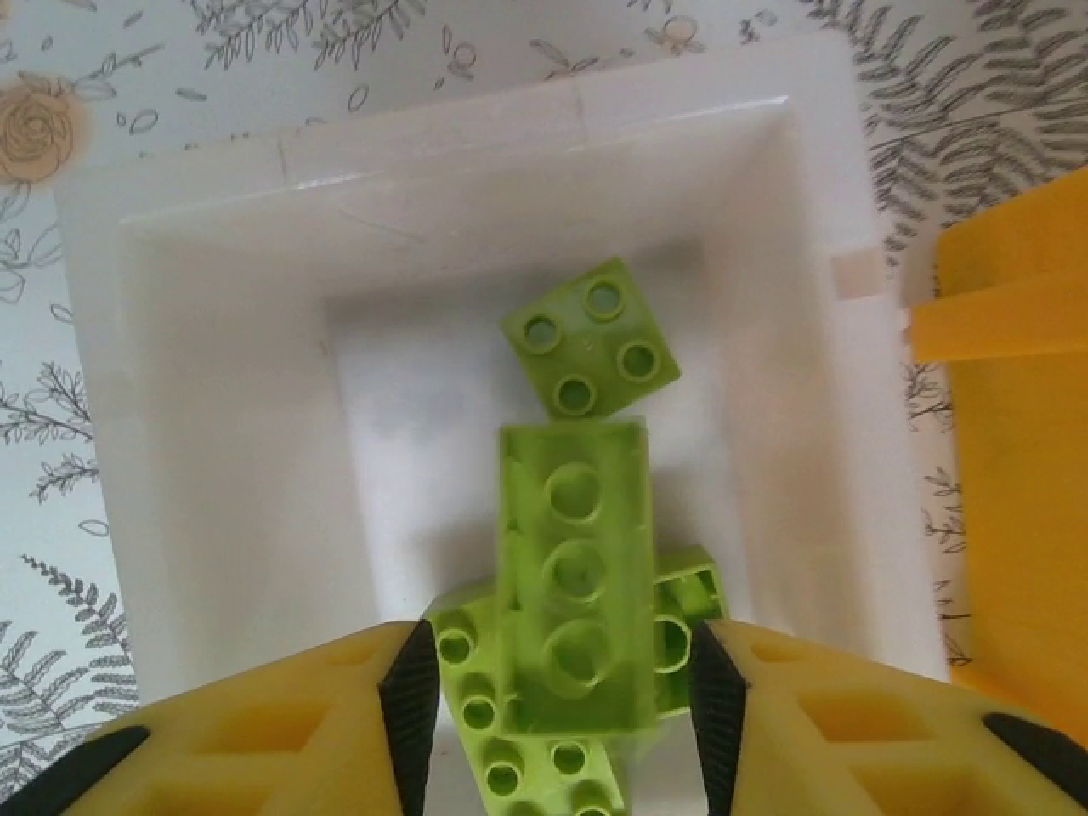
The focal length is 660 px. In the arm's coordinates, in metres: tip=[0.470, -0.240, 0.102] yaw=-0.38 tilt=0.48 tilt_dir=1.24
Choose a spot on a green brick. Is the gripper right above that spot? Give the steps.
Green brick: at (575, 577)
Going straight down, the gripper lands at: (566, 587)
Error right in the image ≈ 0.001 m
Error up in the image ≈ 0.002 m
Image right, in the arm's axes = (cos(yaw), sin(yaw)) = (cos(-0.38), sin(-0.38)) = (0.929, -0.371)
Image up, in the arm's axes = (-sin(yaw), cos(yaw)) = (0.371, 0.929)
Move = error right * image right + error up * image up = 0.001 * (0.929, -0.371) + 0.002 * (0.371, 0.929) = (0.002, 0.001) m
Goal = tip + move = (0.470, -0.240) + (0.002, 0.001) = (0.472, -0.239) m
Distance to move = sqrt(0.002^2 + 0.001^2) = 0.002 m
Lined up (within 0.02 m)? 0.002 < 0.02, so yes
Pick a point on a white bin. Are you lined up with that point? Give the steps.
White bin: at (204, 186)
Going straight down, the gripper lands at: (566, 587)
Error right in the image ≈ -0.053 m
Error up in the image ≈ 0.069 m
Image right, in the arm's axes = (cos(yaw), sin(yaw)) = (cos(-0.38), sin(-0.38)) = (0.929, -0.371)
Image up, in the arm's axes = (-sin(yaw), cos(yaw)) = (0.371, 0.929)
Move = error right * image right + error up * image up = -0.053 * (0.929, -0.371) + 0.069 * (0.371, 0.929) = (-0.024, 0.084) m
Goal = tip + move = (0.470, -0.240) + (-0.024, 0.084) = (0.446, -0.156) m
Distance to move = sqrt((-0.024)^2 + 0.084^2) = 0.087 m
Lined up (within 0.02 m)? 0.087 >= 0.02, so no
